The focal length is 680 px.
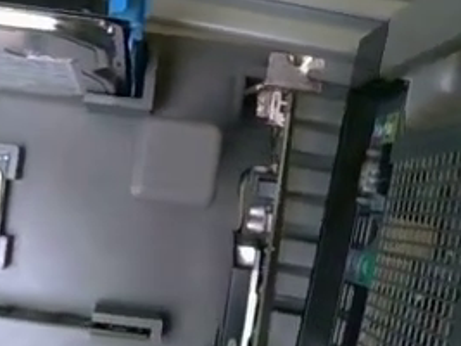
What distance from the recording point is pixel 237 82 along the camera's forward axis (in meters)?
0.371

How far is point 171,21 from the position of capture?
0.374 meters

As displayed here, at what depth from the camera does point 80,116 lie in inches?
14.12

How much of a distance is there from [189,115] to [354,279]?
4.72 inches

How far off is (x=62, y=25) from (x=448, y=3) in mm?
146

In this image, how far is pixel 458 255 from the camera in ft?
0.820

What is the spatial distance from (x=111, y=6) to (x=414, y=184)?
0.158 meters

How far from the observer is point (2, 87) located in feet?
1.097

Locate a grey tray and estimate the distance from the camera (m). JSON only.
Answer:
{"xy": [176, 253], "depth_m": 0.362}

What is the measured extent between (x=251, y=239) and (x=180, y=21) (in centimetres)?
14.2

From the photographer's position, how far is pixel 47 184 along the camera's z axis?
0.355 meters

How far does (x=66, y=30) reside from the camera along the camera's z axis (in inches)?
8.70

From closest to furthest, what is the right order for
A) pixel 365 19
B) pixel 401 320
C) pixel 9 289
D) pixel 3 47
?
pixel 3 47
pixel 401 320
pixel 9 289
pixel 365 19

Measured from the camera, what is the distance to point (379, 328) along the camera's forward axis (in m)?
0.305

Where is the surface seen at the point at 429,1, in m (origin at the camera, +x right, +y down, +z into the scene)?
(0.079, -0.070, 0.288)

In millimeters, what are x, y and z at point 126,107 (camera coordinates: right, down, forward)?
(-51, -32, 332)

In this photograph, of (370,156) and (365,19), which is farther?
(365,19)

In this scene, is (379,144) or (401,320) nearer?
(401,320)
